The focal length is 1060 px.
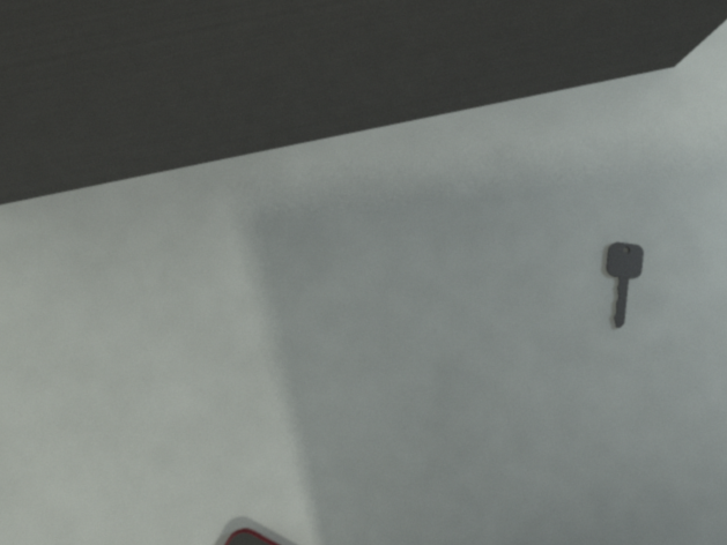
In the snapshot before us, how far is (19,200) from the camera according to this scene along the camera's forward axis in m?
0.605

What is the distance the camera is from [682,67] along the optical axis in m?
0.631

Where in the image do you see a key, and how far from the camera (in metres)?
(624, 271), 0.613 metres

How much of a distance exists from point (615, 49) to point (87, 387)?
344 millimetres

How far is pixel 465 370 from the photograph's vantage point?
0.607 meters

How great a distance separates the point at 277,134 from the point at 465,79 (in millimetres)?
108

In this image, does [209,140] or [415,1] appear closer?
[415,1]

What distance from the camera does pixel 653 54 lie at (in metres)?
0.590

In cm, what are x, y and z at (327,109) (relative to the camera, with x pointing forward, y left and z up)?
(55.3, 1.9, 8.5)

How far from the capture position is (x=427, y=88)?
1.822 ft

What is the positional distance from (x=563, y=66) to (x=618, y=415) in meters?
0.200

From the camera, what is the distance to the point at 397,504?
59.7 cm

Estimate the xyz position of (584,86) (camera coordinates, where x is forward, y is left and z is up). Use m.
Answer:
(0.628, -0.130, 0.110)

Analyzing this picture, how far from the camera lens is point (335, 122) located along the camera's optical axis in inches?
23.09

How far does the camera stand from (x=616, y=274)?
24.12 inches

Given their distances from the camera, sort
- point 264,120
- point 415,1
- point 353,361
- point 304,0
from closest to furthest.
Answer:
1. point 304,0
2. point 415,1
3. point 264,120
4. point 353,361

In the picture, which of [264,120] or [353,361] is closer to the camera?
[264,120]

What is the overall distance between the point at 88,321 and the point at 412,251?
0.189 meters
